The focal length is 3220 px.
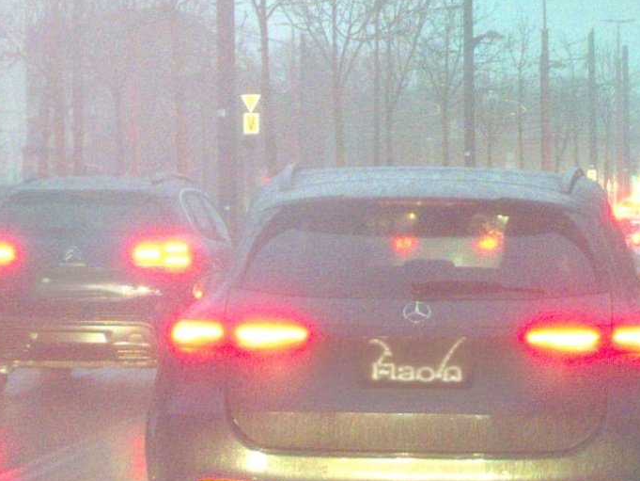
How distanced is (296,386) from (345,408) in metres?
0.17

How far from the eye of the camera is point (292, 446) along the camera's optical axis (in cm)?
1005

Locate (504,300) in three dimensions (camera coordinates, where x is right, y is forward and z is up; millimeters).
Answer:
(572, 10012, -187)

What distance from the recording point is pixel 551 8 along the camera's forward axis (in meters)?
9.95

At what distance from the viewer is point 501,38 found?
10032mm

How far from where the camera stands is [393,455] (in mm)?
10003

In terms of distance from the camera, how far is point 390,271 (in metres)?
10.0

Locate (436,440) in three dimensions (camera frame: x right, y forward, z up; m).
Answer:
(0.36, 9.99, -0.62)

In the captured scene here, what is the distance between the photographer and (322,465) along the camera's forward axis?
9958mm

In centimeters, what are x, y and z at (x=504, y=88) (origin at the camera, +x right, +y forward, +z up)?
(57, 1002, 47)

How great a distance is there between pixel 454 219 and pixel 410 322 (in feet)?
1.13

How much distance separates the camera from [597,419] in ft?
32.7

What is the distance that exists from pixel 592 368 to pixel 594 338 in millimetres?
94

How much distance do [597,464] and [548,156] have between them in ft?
3.16

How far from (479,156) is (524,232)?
0.27 meters

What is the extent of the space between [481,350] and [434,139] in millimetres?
669

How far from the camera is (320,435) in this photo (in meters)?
10.0

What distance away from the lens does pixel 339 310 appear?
10063mm
